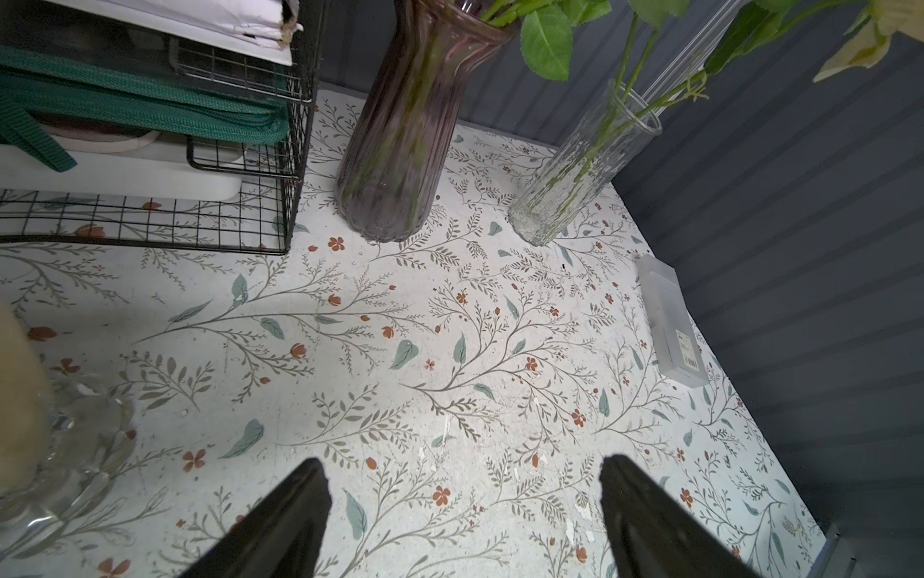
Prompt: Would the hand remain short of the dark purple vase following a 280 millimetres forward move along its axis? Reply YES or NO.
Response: NO.

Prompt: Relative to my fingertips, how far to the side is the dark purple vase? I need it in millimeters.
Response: Left 13 millimetres.

